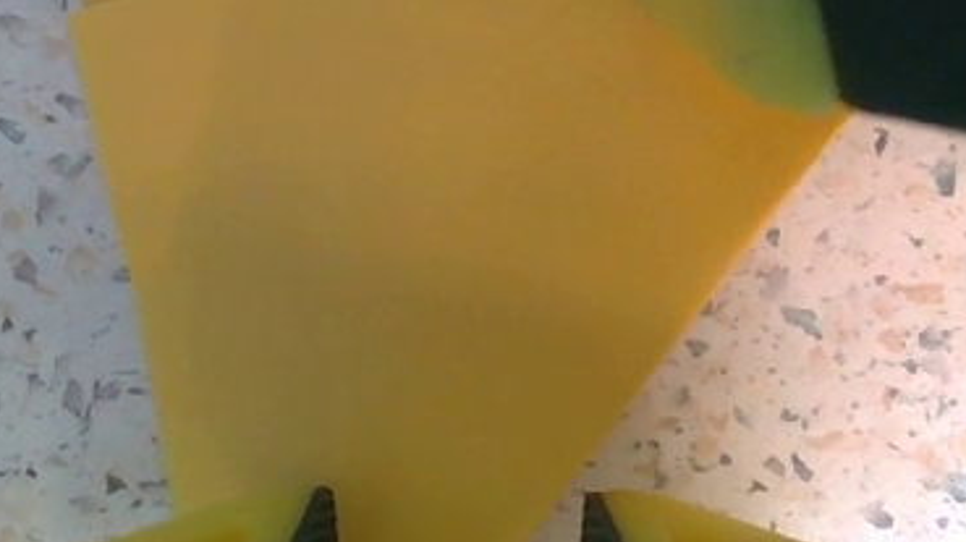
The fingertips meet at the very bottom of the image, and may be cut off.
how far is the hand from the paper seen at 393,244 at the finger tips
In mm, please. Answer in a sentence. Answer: The paper seen at 393,244 is located 28 mm from the end effector's fingertips.
